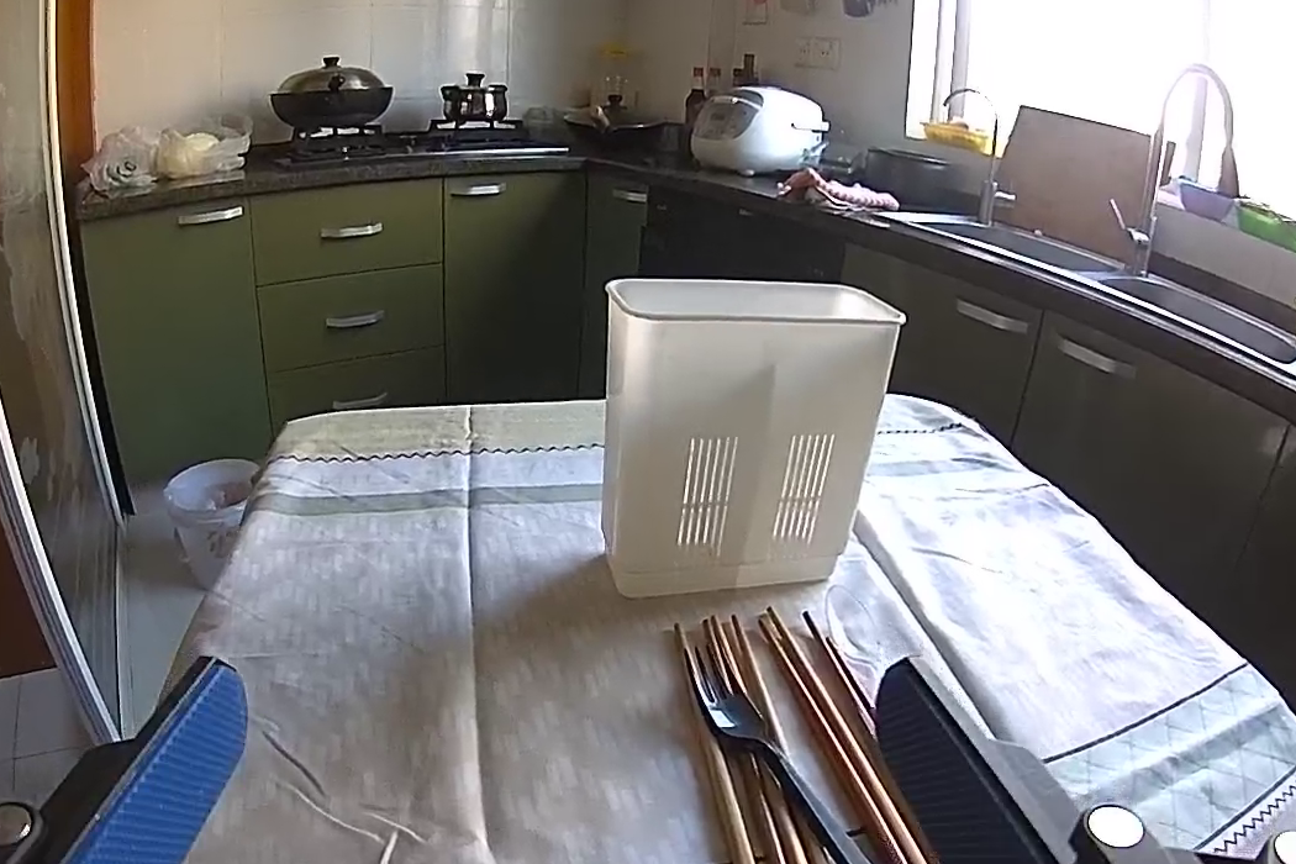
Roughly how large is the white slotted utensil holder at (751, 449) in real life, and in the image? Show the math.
Physical span ~ 16.7 cm
Opposite edges: (746, 589), (755, 281)
Span in the image = sqrt((755 - 746)**2 + (589 - 281)**2) = 308 px
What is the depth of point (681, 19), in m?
2.090
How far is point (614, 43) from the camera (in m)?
2.316
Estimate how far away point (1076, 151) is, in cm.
118.9
